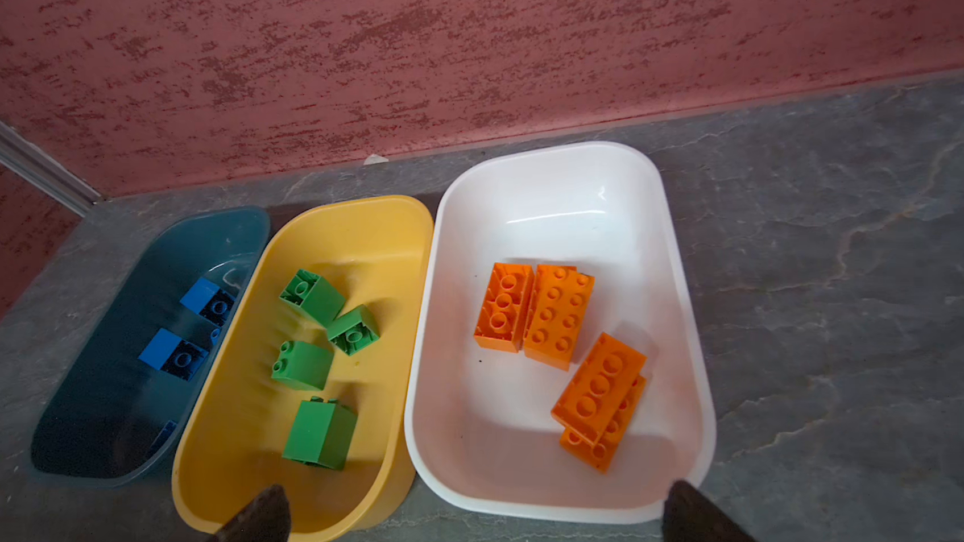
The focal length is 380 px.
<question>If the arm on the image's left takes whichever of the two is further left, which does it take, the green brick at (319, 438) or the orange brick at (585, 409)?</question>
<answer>the green brick</answer>
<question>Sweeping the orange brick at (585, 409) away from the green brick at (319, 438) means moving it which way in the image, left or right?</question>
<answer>right</answer>
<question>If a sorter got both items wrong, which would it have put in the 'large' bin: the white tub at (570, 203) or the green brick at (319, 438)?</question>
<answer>the green brick</answer>
